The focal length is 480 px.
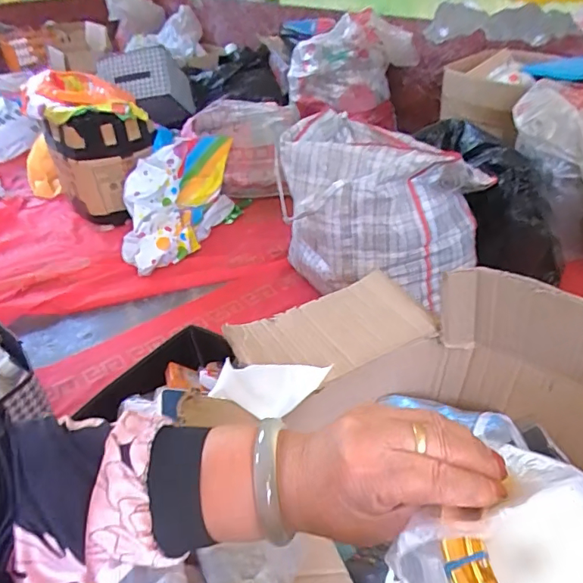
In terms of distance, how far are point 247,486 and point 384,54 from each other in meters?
1.98

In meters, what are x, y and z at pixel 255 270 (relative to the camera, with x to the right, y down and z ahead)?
(-0.112, -0.065, 1.498)

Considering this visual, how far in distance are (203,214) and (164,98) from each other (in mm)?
945

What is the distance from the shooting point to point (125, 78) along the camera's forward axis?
2267 millimetres

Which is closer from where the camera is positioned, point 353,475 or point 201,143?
point 353,475

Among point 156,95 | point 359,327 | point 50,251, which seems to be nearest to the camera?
point 359,327

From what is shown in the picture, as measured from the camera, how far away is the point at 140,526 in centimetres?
27.8

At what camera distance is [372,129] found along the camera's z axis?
1296mm

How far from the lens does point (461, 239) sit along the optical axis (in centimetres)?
107.6

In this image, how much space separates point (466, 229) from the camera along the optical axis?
1081mm

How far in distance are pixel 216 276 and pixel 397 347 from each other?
90.2cm

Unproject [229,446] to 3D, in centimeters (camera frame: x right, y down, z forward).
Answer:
(-4.0, 10.0, 31.0)

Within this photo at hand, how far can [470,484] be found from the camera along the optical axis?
24.4cm

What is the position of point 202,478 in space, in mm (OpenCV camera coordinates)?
(-57, 119, 305)

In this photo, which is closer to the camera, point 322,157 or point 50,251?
point 322,157

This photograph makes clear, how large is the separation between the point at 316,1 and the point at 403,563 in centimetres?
261.4

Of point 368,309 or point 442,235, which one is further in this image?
point 442,235

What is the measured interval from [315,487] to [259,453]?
0.06m

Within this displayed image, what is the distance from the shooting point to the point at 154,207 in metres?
1.69

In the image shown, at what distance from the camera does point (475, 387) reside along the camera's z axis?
0.74m

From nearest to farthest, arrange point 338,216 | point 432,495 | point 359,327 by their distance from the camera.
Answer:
point 432,495 < point 359,327 < point 338,216

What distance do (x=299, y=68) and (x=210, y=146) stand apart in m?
0.52

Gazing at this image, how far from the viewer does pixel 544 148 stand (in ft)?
4.33
